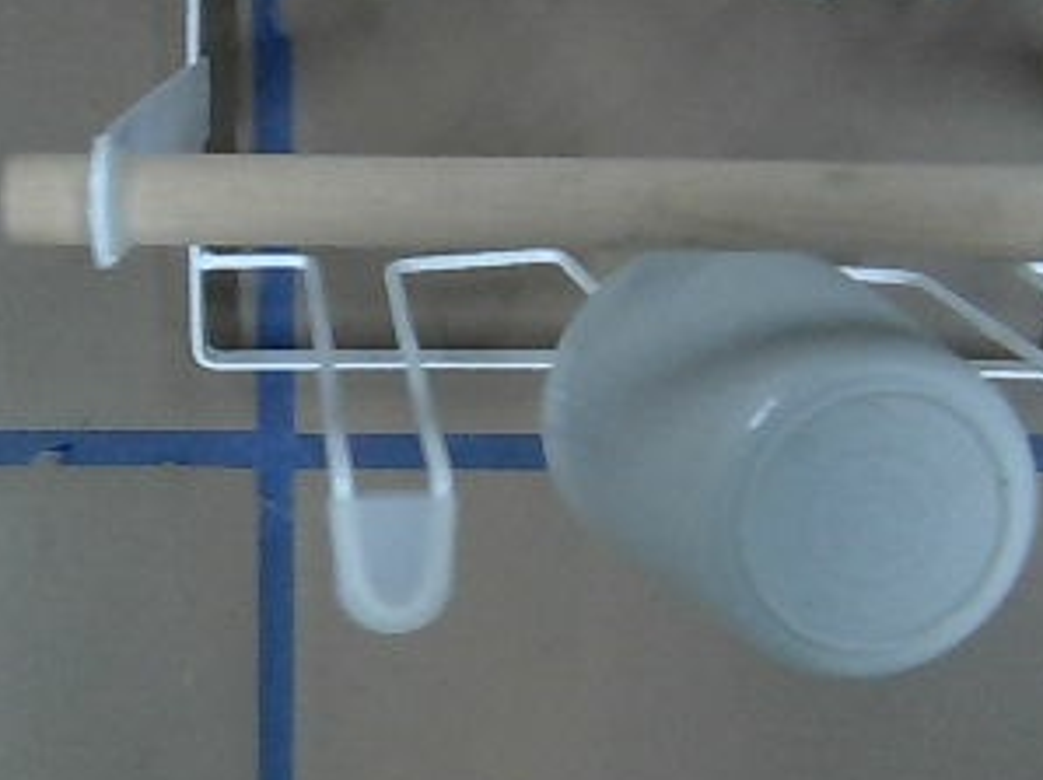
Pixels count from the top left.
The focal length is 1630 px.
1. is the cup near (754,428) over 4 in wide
no
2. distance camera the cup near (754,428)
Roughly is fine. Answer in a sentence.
From where the picture was taken, the cup near (754,428) is about 26 cm away.
